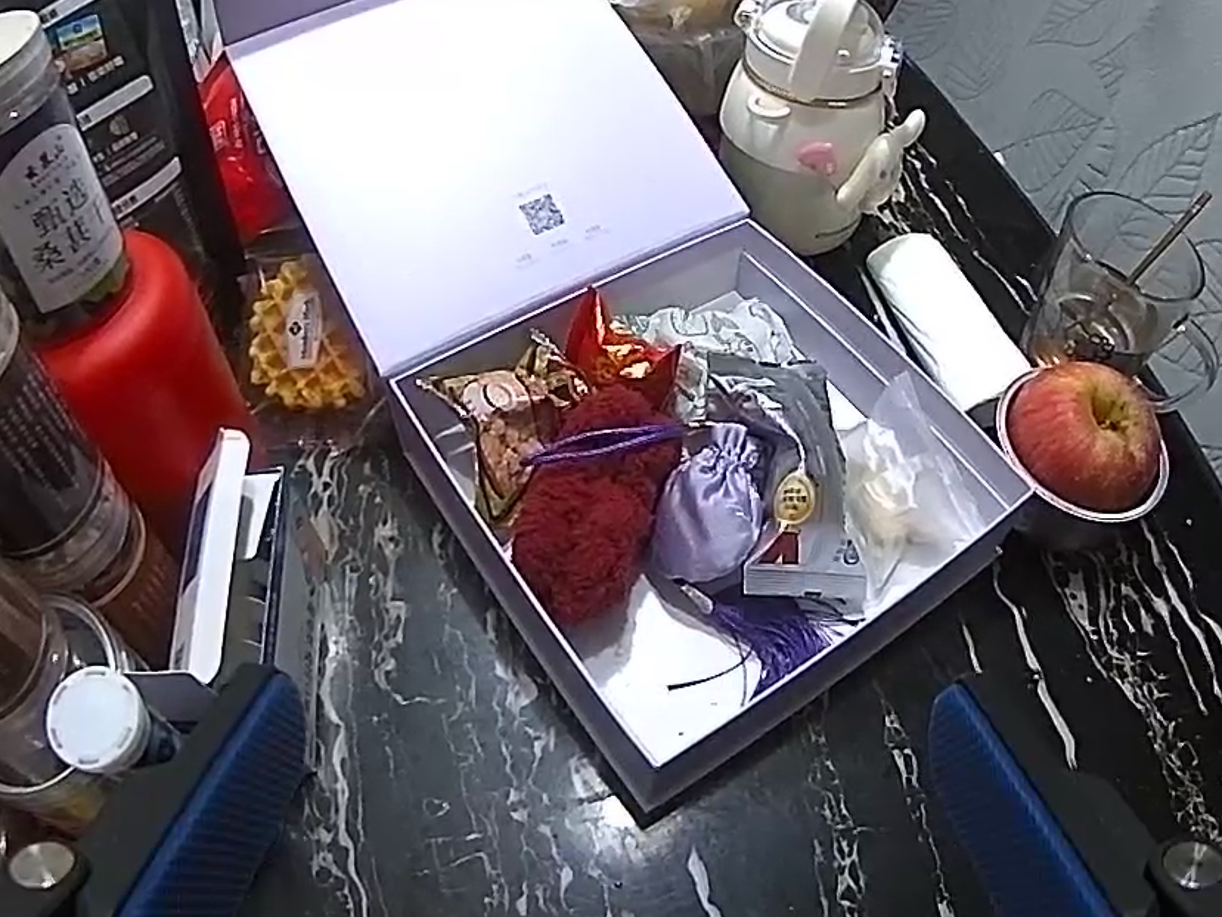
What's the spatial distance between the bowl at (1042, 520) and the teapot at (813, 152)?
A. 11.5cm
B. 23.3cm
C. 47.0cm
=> B
